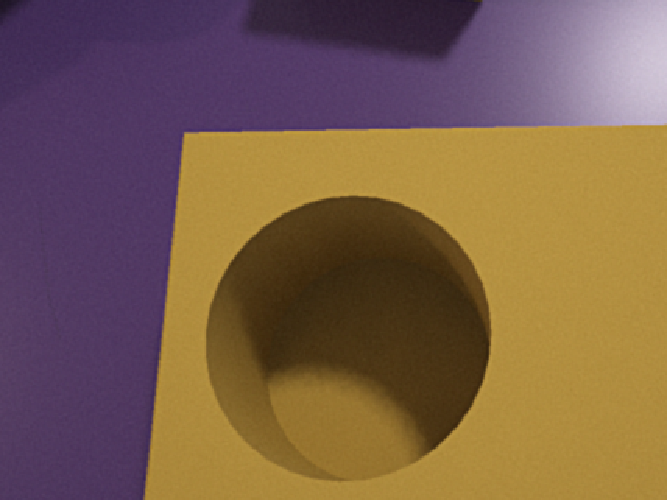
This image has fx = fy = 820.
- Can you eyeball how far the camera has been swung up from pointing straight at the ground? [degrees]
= 20
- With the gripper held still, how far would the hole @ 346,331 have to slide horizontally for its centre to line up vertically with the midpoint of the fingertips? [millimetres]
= 42
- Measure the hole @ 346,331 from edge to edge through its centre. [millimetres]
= 45
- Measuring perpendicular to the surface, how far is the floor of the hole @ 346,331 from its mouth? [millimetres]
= 37
